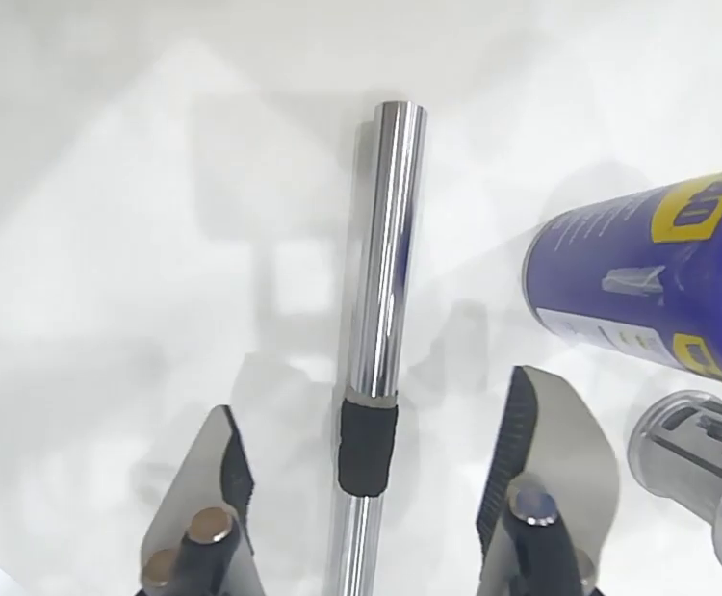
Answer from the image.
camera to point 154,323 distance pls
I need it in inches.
6.4 inches
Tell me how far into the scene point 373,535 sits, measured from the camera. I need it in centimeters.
16.5 centimeters
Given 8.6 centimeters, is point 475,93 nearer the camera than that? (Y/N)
N
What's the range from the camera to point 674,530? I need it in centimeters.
17.8 centimeters
